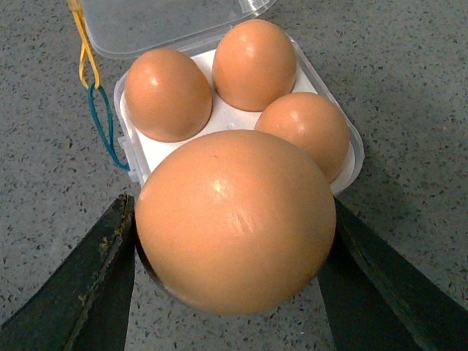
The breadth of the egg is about 1.6 inches.
